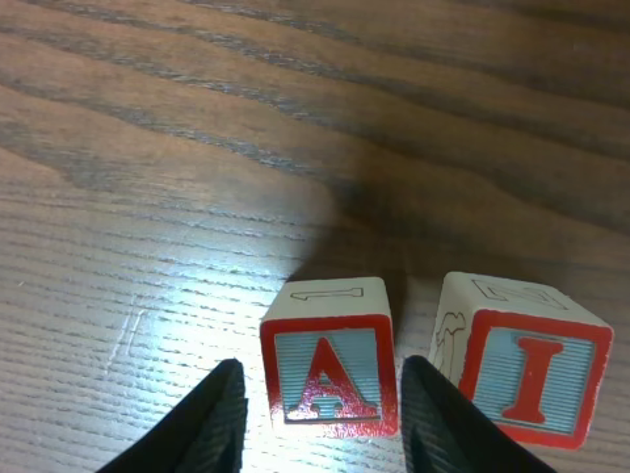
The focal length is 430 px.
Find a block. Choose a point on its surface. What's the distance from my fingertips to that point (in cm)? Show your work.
Where the fingertips would meet: at (316, 391), depth ≈ 9.5 cm
Block: at (326, 326), depth ≈ 9.1 cm
Forward = object depth - fingertip depth = 9.1 - 9.5 = -0.4 cm
Right of the fingertips ≈ 0.2 cm
Down from the fingertips ≈ -1.5 cm
Total distance = sqrt(forward^2 + right^2 + down^2) = sqrt((-0.4)^2 + 0.2^2 + (-1.5)^2) = 1.6 cm
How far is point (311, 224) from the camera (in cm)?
12.1
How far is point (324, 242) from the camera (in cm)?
12.1
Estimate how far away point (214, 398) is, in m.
0.074
